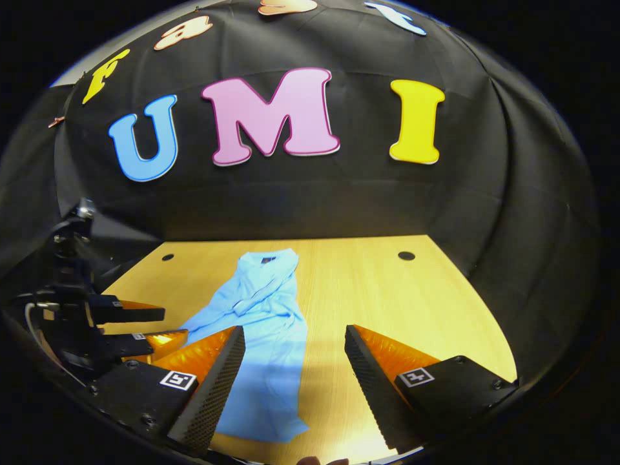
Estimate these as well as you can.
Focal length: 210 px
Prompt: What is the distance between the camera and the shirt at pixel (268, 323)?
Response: 36.7 cm

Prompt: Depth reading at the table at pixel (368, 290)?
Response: 44.5 cm

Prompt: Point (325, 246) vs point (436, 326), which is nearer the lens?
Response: Point (436, 326)

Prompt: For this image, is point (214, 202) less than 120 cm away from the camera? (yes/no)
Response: Yes

